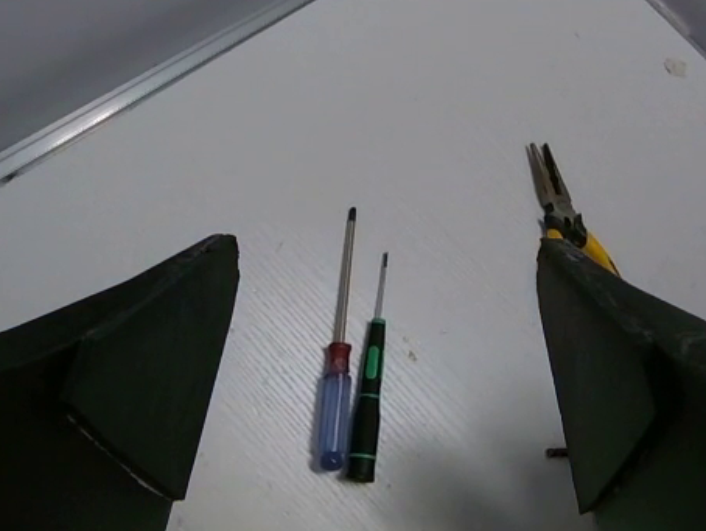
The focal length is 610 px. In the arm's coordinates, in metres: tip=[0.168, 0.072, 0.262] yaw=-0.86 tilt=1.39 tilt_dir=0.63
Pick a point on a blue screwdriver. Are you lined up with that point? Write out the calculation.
Blue screwdriver: at (336, 380)
Spot straight below the gripper: (227, 396)
Gap right in the image ≈ 0.062 m
Gap up in the image ≈ 0.012 m
Image right, in the arm's axes = (cos(yaw), sin(yaw)) = (cos(-0.86), sin(-0.86)) = (0.652, -0.758)
Image up, in the arm's axes = (-sin(yaw), cos(yaw)) = (0.758, 0.652)
Move = gap right × image right + gap up × image up = 0.062 × (0.652, -0.758) + 0.012 × (0.758, 0.652) = (0.050, -0.039) m
New position = tip + move = (0.168, 0.072) + (0.050, -0.039) = (0.218, 0.033) m
Length of the move = √(0.050² + (-0.039)²) = 0.063 m
Lined up (within 0.02 m)? 0.063 ≥ 0.02, so no
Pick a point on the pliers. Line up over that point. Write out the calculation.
Pliers: at (559, 204)
Spot straight below the gripper: (227, 396)
Gap right in the image ≈ 0.238 m
Gap up in the image ≈ 0.161 m
Image right, in the arm's axes = (cos(yaw), sin(yaw)) = (cos(-0.86), sin(-0.86)) = (0.652, -0.758)
Image up, in the arm's axes = (-sin(yaw), cos(yaw)) = (0.758, 0.652)
Move = gap right × image right + gap up × image up = 0.238 × (0.652, -0.758) + 0.161 × (0.758, 0.652) = (0.277, -0.075) m
New position = tip + move = (0.168, 0.072) + (0.277, -0.075) = (0.445, -0.003) m
Length of the move = √(0.277² + (-0.075)²) = 0.287 m
Lined up to begin with (within 0.02 m)? 0.287 ≥ 0.02, so no
